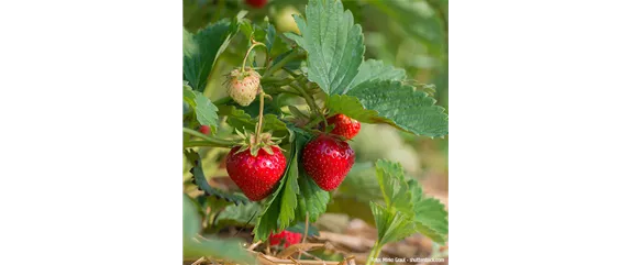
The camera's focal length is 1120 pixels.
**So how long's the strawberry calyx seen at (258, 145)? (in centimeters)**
Around 2.5 cm long.

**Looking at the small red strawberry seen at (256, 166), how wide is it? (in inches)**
I'd put it at 1.3 in.

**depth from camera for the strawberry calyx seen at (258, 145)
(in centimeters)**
Around 63.5 cm.

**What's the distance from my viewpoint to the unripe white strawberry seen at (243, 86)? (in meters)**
Maybe 0.620 m.

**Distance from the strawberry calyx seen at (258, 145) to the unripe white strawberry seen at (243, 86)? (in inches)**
approx 1.5 in

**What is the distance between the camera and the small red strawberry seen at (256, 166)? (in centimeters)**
Maybe 63.2 cm.

